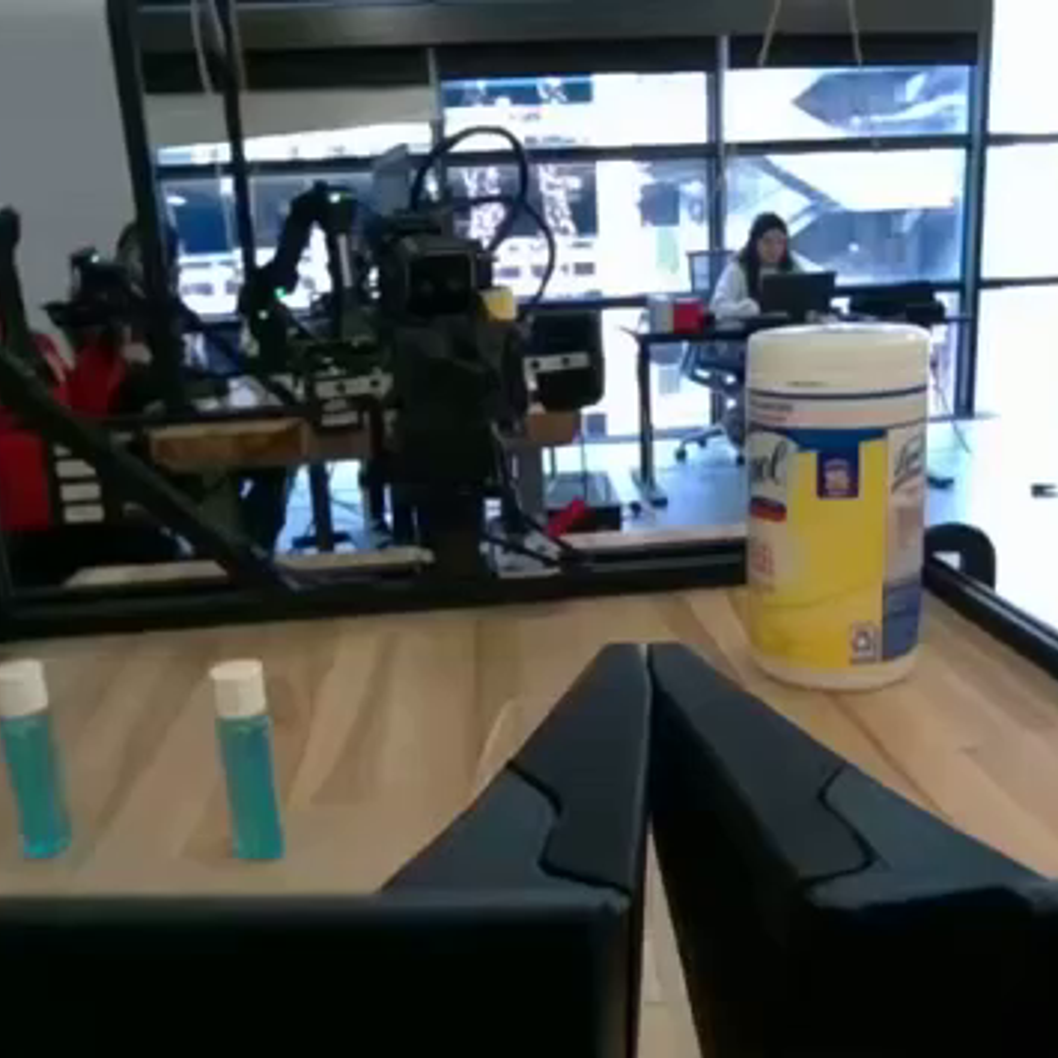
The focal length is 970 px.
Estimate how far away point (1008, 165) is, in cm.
461.5
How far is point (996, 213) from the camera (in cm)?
466.8
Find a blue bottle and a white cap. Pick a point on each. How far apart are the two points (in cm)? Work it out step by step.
Blue bottle: pixel (19, 686), depth ≈ 43.9 cm
White cap: pixel (236, 675), depth ≈ 42.8 cm
Offset in the image plane ≈ 10.4 cm
Depth offset = 43.9 - 42.8 = 1.1 cm
Total distance = √(offset in the image plane² + depth offset²) = √(10.4² + 1.1²) = 10.5 cm
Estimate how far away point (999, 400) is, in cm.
486.9
